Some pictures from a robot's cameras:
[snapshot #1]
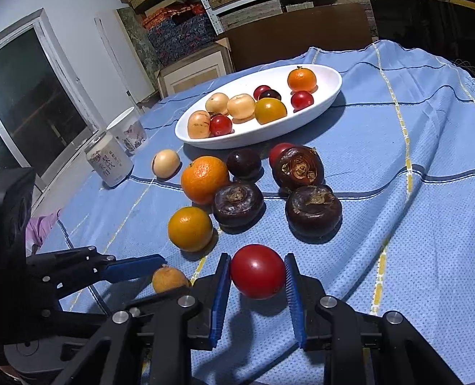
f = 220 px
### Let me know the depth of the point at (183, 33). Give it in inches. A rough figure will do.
Around 50 in.

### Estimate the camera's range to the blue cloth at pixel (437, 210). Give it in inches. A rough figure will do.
The depth is 4 in.

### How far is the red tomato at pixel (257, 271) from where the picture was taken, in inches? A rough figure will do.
It's roughly 4 in from the lens.

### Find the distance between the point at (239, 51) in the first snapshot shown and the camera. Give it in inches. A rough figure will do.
That's 46 in.

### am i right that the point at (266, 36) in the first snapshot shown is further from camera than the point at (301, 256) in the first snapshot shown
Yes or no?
Yes.

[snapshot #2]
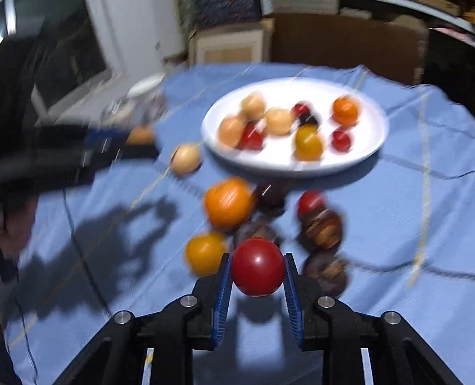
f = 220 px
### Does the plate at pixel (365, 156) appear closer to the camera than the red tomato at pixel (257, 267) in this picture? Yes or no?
No.

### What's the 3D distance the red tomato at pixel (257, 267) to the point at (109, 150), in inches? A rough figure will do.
5 in or so.

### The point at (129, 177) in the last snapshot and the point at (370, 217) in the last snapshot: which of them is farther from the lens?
I'd go with the point at (129, 177) in the last snapshot.

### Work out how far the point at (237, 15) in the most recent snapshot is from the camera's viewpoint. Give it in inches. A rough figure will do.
Roughly 46 in from the viewpoint.

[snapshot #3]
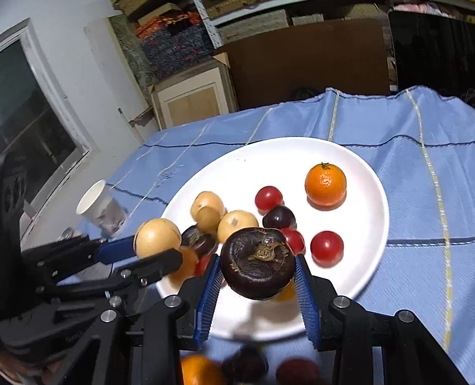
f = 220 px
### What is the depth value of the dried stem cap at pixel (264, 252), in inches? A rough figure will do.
Its depth is about 4 in.

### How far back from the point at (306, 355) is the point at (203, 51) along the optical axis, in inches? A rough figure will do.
Something like 41 in.

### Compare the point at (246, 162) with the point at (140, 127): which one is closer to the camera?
The point at (246, 162) is nearer the lens.

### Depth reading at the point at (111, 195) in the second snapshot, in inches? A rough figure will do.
That's 11 in.

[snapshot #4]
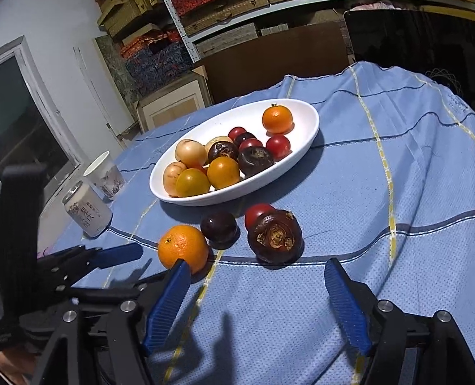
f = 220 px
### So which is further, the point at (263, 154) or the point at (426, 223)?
That would be the point at (263, 154).

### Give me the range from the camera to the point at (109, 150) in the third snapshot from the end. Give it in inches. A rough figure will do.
Roughly 5 in.

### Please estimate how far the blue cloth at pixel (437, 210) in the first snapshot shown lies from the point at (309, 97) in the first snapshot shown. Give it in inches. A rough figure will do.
Estimated: 8 in.

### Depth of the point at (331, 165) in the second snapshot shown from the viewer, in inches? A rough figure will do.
8 in.

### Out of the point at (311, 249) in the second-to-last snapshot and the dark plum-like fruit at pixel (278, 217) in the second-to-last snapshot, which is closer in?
Pretty sure it's the point at (311, 249) in the second-to-last snapshot.

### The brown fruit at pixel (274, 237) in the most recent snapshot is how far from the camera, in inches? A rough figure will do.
The depth is 6 in.

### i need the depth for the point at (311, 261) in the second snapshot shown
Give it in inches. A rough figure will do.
Estimated at 6 in.

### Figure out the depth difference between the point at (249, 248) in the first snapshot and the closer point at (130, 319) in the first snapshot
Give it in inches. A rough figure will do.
It's 2 in farther away.

